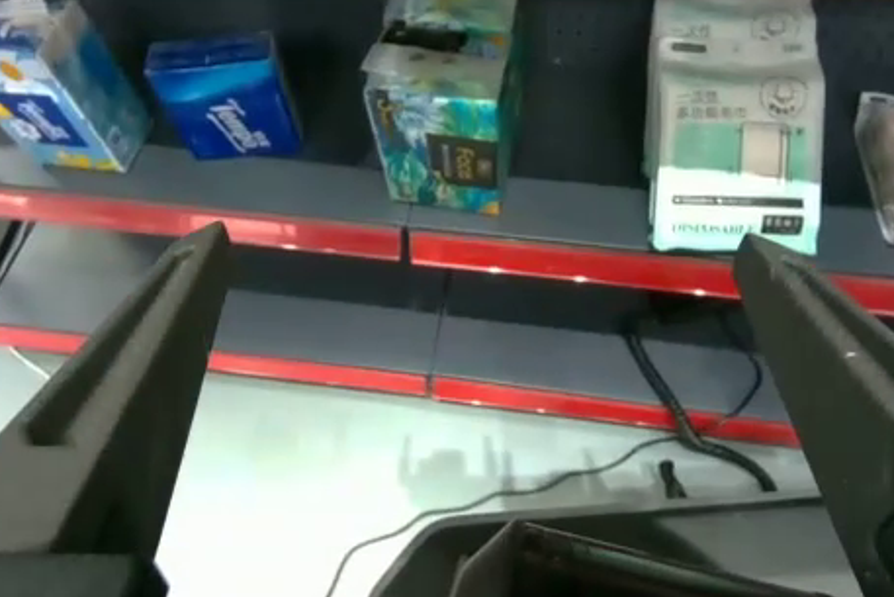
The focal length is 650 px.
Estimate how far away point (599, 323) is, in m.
1.09
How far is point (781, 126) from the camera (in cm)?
69.1
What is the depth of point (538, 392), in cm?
106.0
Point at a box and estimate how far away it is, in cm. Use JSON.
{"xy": [216, 77], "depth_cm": 71.1}
